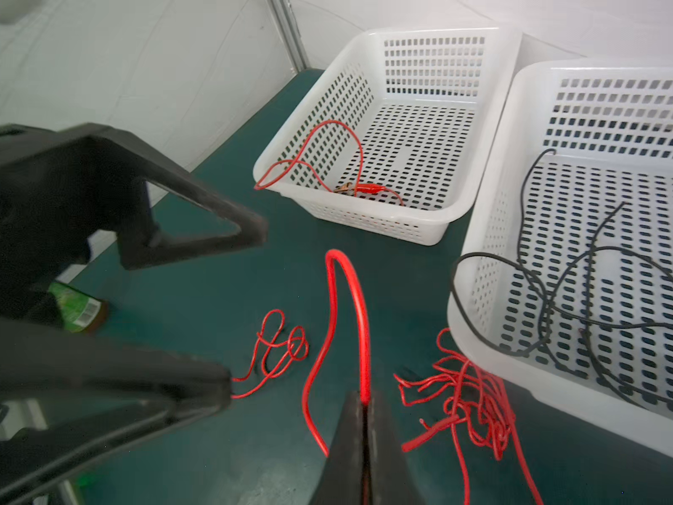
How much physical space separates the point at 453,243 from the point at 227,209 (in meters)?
0.28

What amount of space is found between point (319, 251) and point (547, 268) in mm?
275

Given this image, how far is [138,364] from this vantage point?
75 millimetres

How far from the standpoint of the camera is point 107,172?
0.14 metres

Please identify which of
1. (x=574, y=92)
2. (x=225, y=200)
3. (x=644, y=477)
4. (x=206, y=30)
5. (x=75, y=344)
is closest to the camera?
(x=75, y=344)

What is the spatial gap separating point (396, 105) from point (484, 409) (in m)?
0.47

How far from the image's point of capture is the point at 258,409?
317mm

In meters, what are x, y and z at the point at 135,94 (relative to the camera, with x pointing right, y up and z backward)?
(-0.340, 0.253, -0.515)

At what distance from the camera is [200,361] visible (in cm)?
8.1

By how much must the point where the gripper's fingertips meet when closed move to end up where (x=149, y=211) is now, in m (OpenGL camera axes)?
(-0.103, 0.068, -0.059)

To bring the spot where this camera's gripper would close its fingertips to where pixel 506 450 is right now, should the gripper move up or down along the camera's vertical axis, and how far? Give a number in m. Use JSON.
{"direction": "down", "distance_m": 0.110}

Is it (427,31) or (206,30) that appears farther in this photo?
(206,30)

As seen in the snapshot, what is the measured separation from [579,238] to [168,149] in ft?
2.25

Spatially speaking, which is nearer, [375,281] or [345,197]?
[345,197]

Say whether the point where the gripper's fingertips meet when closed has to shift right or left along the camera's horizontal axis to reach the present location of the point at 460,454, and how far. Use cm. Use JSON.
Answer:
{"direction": "right", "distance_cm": 9.9}

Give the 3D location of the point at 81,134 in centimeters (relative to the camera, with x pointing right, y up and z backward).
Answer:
(-10.8, 4.7, -13.2)

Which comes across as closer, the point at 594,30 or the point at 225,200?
the point at 225,200

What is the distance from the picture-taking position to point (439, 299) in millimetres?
312

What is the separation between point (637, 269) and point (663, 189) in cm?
11.7

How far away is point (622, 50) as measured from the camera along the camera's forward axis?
1.039ft

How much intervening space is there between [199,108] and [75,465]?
0.64 meters

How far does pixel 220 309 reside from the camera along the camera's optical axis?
402 mm

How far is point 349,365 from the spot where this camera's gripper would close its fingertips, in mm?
224

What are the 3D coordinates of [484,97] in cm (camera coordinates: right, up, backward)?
(23.9, 23.5, -42.8)

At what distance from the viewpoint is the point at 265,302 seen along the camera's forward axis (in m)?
0.39

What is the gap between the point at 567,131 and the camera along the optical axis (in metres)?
0.33

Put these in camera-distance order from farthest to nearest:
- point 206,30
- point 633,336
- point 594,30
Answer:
1. point 206,30
2. point 594,30
3. point 633,336
